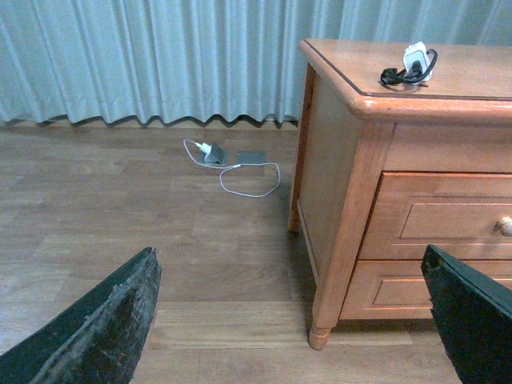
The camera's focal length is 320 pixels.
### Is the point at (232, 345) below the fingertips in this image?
Yes.

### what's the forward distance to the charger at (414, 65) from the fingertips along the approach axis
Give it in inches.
11.9 in.

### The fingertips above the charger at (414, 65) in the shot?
No.

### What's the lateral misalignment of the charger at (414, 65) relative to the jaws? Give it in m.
0.168 m to the right.

